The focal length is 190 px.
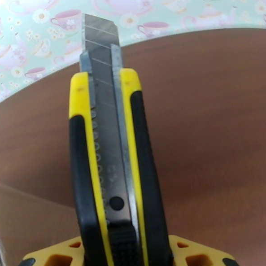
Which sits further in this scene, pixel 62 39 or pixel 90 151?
pixel 62 39

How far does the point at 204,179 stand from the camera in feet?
0.675

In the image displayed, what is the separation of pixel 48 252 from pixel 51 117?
1.020ft

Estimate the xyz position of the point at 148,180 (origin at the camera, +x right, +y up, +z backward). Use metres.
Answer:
(0.005, -0.016, -0.064)

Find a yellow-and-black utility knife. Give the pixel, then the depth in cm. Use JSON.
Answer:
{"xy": [106, 143], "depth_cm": 6.8}

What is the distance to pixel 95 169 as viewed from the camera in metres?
0.064

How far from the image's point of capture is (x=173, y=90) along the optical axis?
275 mm

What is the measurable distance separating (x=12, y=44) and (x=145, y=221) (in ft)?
1.567

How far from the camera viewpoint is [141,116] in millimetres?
70

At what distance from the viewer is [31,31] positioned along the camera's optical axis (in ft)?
1.078

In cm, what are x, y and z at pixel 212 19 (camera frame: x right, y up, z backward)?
(17.8, 25.9, -33.4)

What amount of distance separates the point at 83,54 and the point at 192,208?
0.628 feet

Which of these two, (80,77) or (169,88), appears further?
(169,88)

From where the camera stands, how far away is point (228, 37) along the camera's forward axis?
0.296 meters

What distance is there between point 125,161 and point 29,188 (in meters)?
0.288

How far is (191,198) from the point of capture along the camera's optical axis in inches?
7.92

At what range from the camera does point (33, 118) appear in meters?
0.352

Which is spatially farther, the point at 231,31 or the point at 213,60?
the point at 231,31
